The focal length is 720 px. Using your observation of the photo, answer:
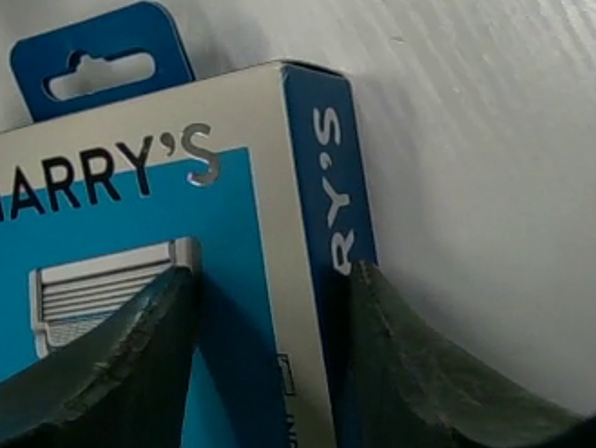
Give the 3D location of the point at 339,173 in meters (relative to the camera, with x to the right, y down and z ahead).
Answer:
(0.009, -0.011, 0.149)

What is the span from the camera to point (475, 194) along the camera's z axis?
150 millimetres

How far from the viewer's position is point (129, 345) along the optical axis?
0.099 m

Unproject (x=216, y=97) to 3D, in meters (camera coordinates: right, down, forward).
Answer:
(-0.016, -0.025, 0.139)

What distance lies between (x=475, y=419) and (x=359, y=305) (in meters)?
0.050

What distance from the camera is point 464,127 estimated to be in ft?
0.488

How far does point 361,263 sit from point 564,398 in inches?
2.02

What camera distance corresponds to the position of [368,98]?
0.516ft

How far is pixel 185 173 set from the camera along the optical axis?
0.144 m

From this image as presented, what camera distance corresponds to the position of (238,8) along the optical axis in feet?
0.551

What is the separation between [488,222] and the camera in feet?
0.490

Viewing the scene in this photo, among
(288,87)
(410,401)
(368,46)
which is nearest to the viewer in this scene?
(410,401)

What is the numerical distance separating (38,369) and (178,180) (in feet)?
0.197

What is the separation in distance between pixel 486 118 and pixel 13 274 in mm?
111

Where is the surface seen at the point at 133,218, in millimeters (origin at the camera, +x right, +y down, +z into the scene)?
(-35, -1, 150)

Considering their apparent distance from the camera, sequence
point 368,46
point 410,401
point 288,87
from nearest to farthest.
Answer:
point 410,401, point 288,87, point 368,46

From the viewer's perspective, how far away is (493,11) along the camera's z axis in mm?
143

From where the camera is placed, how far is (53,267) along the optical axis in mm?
161

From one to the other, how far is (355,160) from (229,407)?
58 millimetres

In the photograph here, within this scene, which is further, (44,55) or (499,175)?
(44,55)

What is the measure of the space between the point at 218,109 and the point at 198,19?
0.045 metres
